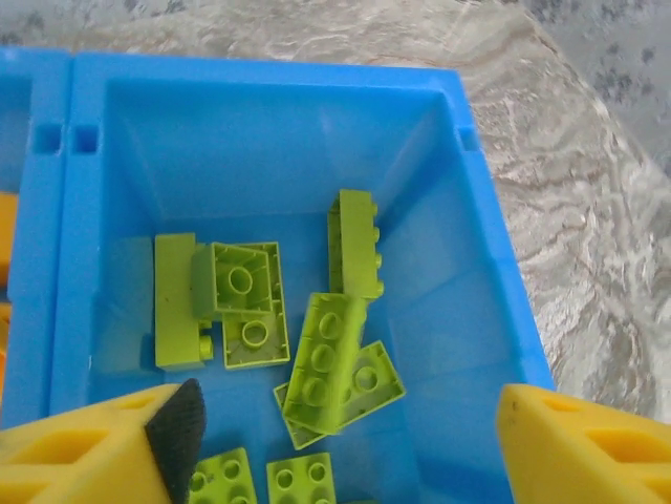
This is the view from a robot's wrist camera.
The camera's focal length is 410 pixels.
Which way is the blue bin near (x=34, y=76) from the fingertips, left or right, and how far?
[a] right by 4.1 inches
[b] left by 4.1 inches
b

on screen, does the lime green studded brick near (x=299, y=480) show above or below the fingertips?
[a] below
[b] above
a

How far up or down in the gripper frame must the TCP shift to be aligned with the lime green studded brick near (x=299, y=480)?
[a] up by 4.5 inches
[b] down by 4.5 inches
b

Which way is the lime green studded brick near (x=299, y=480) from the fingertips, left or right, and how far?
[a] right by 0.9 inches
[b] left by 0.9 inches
b

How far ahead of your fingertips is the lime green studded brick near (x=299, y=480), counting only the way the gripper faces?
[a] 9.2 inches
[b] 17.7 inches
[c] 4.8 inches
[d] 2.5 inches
d

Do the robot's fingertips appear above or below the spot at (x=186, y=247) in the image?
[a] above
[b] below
b

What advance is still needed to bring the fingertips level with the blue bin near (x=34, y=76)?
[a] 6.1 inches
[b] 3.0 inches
b

